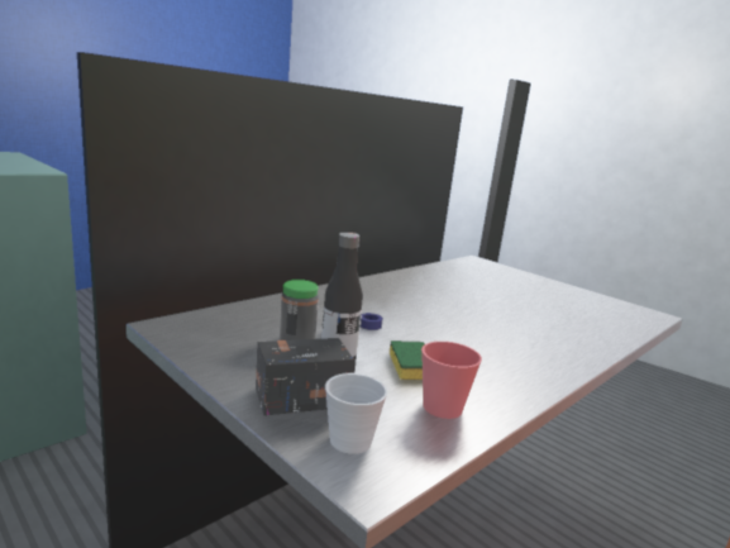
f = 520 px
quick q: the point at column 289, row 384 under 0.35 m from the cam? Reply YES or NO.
NO.
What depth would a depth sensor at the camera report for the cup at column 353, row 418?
Somewhere near 0.621 m.
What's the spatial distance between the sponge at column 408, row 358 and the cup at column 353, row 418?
Just about 0.259 m.
